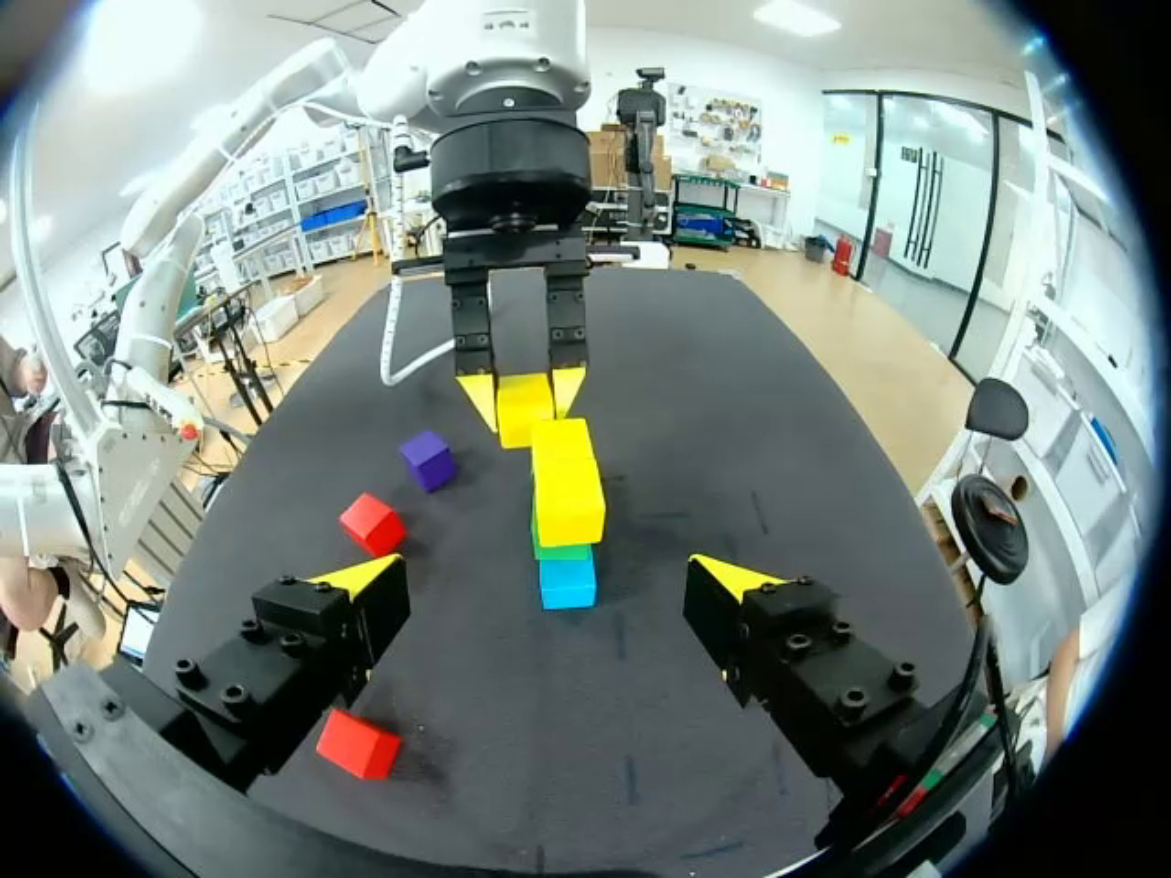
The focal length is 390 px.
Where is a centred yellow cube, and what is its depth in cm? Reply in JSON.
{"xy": [522, 394], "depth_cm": 21.8}
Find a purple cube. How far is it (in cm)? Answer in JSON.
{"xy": [429, 456], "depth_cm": 27.4}
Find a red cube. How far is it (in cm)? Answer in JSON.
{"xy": [372, 522], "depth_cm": 22.9}
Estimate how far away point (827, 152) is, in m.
2.799
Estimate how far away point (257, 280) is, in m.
2.878
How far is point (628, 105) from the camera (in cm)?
169.7
